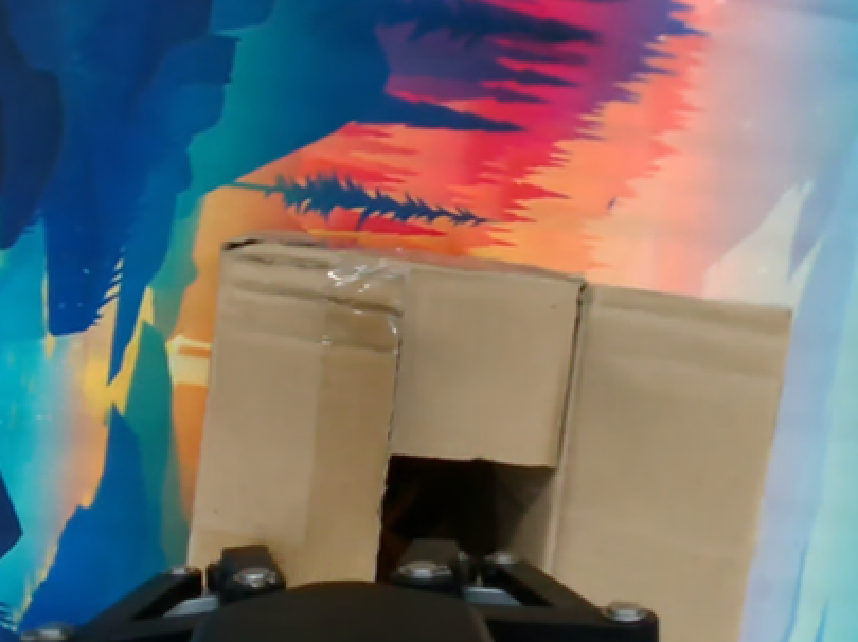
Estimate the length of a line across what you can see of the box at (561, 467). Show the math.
Physical size ≈ 15.7 cm
Opposite edges: (208, 409), (758, 500)
Apparent size = √((758 − 208)² + (500 − 409)²) = 557 px
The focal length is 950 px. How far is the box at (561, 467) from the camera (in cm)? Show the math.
Distance = focal length × physical size ÷ apparent size = 950 × 15.7 ÷ 557 = 26.8 cm
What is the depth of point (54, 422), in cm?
41.7
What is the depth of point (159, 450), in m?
0.421
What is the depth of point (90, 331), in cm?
41.3
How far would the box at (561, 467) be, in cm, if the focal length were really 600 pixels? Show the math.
Distance = focal length × physical size ÷ apparent size = 600 × 15.7 ÷ 557 = 16.9 cm
